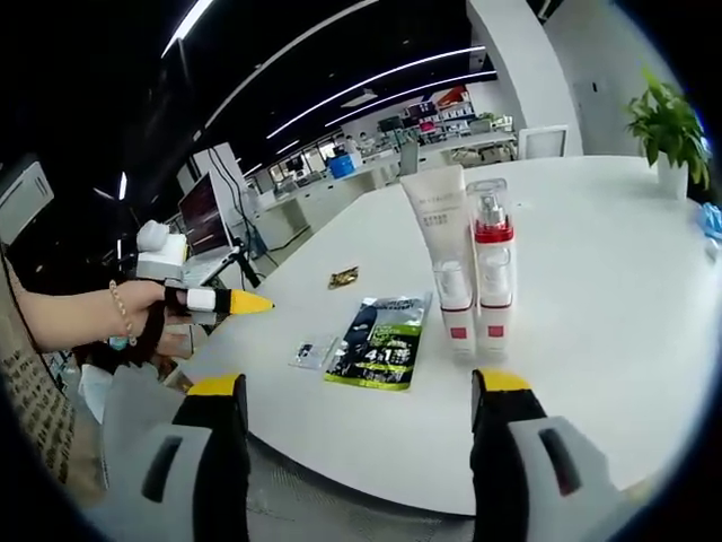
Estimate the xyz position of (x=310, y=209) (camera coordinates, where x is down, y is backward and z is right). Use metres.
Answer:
(-0.832, -3.092, -0.638)

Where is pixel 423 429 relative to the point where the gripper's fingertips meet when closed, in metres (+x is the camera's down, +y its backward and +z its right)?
(0.092, -0.051, 0.050)

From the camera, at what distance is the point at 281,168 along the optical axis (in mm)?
5043

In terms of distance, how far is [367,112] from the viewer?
16.290ft

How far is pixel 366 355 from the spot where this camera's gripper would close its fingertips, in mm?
170

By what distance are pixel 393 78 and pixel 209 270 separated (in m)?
6.195

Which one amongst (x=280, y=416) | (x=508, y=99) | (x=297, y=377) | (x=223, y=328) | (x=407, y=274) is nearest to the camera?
(x=280, y=416)

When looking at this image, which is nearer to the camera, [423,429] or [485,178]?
[423,429]

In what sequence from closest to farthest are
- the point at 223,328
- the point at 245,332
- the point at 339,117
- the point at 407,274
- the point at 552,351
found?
the point at 552,351, the point at 407,274, the point at 245,332, the point at 223,328, the point at 339,117

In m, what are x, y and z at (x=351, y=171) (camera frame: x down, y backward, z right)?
(-1.253, -2.792, -0.083)

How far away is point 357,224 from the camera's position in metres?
0.805

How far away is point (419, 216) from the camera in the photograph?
0.721ft

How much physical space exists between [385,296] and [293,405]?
221 mm

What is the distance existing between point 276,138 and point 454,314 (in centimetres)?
607.0

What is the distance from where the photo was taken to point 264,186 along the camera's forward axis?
5.142 metres

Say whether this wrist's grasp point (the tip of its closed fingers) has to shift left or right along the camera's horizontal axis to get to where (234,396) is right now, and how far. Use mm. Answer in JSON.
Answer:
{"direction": "left", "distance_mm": 63}

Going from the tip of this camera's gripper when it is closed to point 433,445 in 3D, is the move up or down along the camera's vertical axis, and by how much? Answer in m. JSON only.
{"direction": "down", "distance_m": 0.099}

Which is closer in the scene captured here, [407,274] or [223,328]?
[407,274]

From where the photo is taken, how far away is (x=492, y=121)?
10.852 ft

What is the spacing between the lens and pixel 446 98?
14.601ft

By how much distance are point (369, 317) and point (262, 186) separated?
5.721m

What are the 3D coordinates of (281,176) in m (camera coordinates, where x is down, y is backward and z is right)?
(-2.233, -5.105, -1.811)

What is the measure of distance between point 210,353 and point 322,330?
0.975 feet

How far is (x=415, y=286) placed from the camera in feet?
1.237

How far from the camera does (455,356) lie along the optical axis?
236mm

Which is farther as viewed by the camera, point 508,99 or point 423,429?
point 508,99

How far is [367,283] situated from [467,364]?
25.6 centimetres
